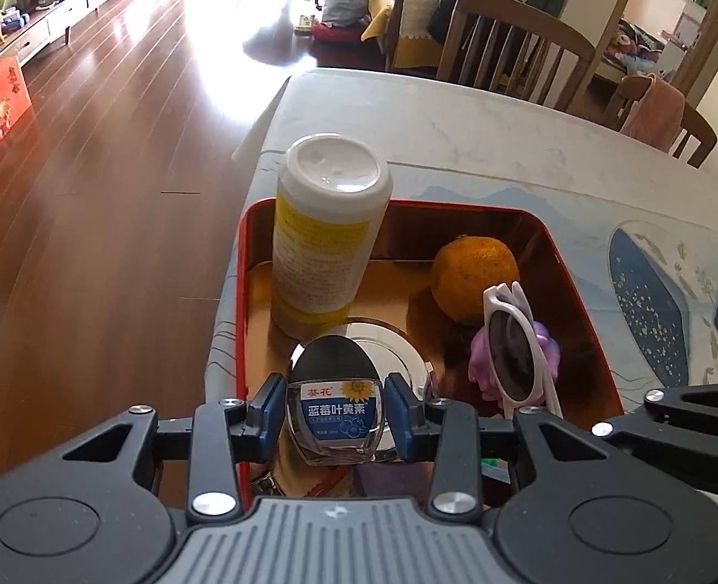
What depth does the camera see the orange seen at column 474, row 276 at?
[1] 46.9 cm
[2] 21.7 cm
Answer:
[2]
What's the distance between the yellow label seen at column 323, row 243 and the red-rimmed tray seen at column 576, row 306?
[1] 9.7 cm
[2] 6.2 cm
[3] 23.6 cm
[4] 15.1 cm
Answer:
[4]
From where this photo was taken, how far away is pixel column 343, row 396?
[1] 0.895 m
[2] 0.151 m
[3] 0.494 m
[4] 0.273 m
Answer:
[2]
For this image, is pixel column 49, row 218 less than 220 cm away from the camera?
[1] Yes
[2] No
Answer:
[1]
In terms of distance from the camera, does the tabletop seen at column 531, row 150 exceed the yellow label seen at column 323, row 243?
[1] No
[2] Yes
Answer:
[2]
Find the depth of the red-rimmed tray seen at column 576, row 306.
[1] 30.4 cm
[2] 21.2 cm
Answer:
[2]
